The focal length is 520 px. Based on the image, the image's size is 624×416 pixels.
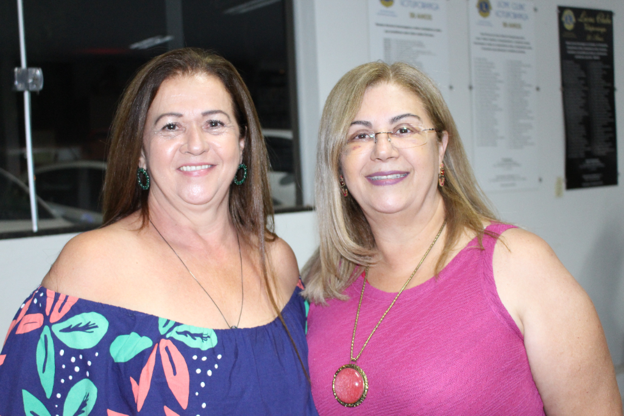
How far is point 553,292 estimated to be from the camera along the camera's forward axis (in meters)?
1.39

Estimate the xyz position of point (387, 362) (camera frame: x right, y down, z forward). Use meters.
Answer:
(0.22, 0.45, 1.50)

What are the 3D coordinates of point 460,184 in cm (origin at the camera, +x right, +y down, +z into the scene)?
(51, -8, 178)

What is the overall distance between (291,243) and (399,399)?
1509mm

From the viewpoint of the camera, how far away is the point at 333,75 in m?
2.90

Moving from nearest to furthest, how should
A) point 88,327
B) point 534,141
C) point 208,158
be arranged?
1. point 88,327
2. point 208,158
3. point 534,141

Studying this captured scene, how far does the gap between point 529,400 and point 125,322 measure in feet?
3.71

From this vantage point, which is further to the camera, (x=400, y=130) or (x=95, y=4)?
(x=95, y=4)

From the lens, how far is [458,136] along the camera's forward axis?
177cm

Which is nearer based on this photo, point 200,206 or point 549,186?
point 200,206

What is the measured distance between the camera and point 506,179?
353 cm

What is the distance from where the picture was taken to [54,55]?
248 cm

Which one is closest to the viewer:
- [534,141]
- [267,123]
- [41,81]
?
[41,81]

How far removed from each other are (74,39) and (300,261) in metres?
1.62

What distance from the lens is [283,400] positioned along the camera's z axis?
5.04 ft

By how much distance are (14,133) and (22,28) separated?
469 millimetres

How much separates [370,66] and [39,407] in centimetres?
138

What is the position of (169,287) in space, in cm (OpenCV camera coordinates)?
(-42, 24, 153)

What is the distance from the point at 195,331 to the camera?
1469mm

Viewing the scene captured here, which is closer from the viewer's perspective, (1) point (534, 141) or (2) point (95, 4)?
(2) point (95, 4)

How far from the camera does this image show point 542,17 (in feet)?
12.0

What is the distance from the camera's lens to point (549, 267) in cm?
142

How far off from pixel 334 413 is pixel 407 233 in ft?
2.00
